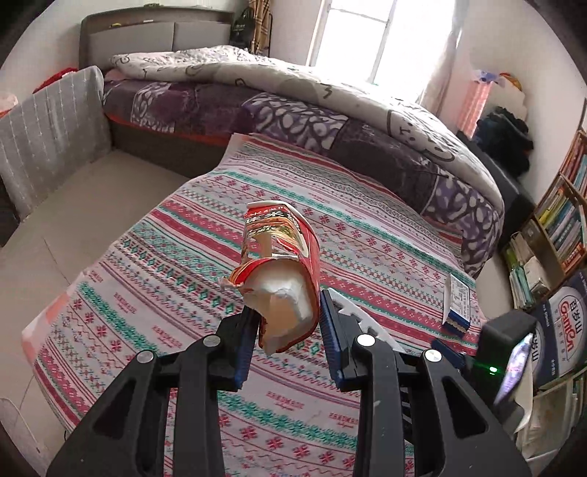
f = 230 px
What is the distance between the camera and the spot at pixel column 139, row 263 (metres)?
Depth: 0.250 metres.

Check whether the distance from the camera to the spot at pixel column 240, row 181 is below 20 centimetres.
nope

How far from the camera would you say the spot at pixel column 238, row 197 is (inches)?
Roughly 14.2 inches.

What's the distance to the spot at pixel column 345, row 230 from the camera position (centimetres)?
I'd say 35.2 centimetres.

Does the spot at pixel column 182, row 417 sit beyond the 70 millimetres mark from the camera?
nope

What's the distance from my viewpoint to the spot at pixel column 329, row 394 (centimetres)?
Approximately 19.9 centimetres.

